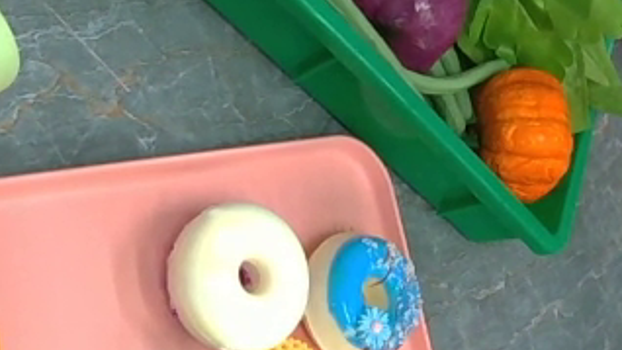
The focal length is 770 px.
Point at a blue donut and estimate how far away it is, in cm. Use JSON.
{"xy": [376, 329], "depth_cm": 38.2}
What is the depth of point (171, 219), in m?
0.35
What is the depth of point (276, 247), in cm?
35.1
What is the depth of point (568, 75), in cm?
47.1
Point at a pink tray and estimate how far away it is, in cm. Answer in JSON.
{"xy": [63, 251], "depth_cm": 31.5}
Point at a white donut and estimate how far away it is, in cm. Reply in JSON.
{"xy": [233, 317], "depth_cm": 33.4}
